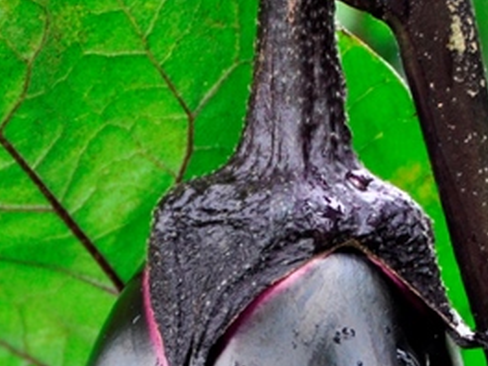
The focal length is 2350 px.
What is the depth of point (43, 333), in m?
0.561
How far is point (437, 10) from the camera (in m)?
0.442
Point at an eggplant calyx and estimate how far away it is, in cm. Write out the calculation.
Pixel: (274, 244)
Endpoints: (148, 278), (426, 219)
Apparent size = √((426 - 148)² + (278 - 219)²) = 284 px
Real size ≈ 5.6 cm
Distance from the camera = focal length · real size / apparent size = 2350 · 5.6 / 284 = 46.3 cm
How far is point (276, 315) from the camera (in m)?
0.454
